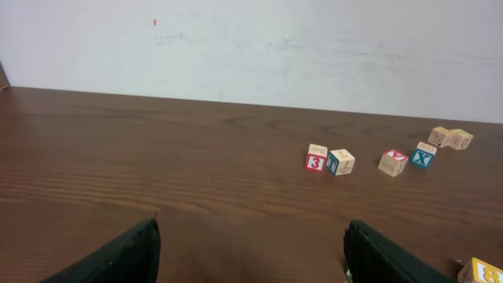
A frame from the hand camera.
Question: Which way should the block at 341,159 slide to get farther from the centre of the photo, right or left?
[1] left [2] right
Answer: 2

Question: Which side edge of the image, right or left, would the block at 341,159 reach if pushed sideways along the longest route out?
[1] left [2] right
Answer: 1

